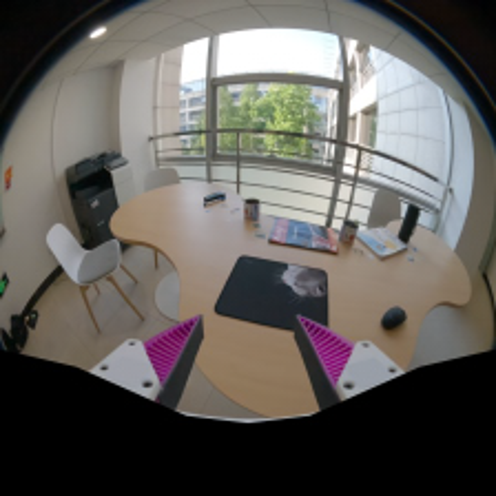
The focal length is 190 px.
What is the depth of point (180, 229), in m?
0.814
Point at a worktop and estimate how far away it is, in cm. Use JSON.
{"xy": [211, 233], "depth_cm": 78.2}
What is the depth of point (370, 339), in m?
0.383
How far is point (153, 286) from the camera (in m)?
1.506
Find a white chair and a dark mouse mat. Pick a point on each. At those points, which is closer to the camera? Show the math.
White chair: pixel (89, 262), depth: about 99.9 cm
Dark mouse mat: pixel (273, 286), depth: about 54.9 cm
Compare the depths: 54.9 < 99.9
Closer: dark mouse mat
